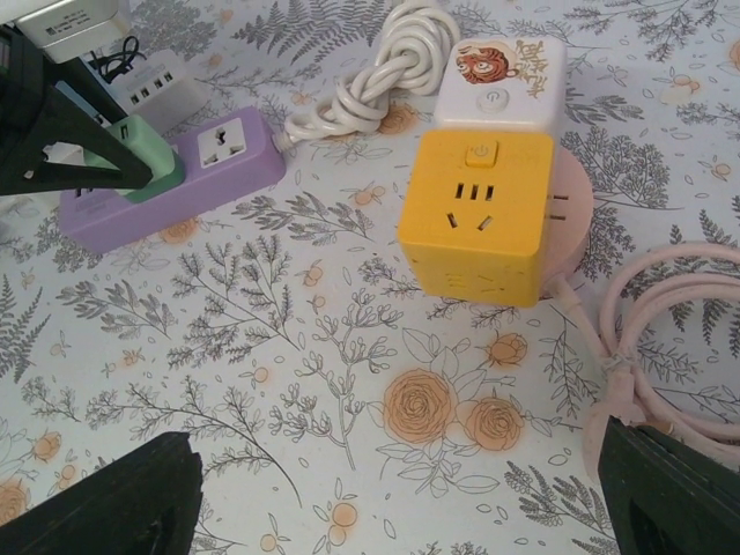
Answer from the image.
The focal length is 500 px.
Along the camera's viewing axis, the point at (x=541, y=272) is 8 in out.
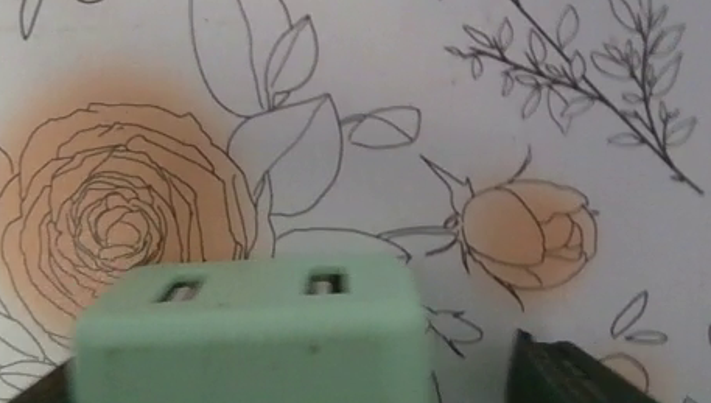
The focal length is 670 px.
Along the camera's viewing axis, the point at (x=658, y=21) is 4 in out.
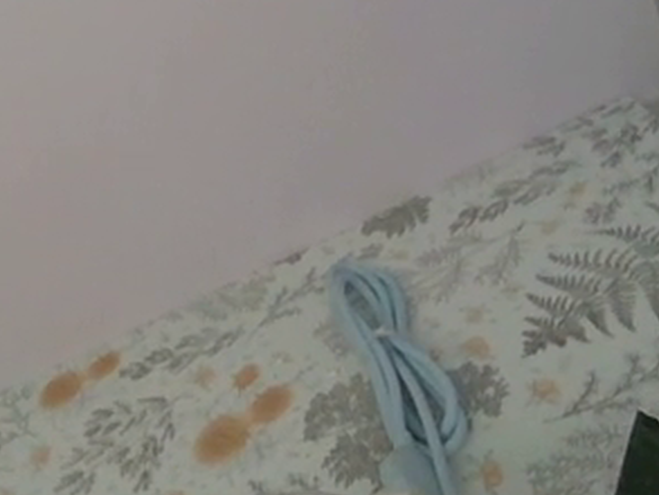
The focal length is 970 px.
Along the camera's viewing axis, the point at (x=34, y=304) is 30 in out.
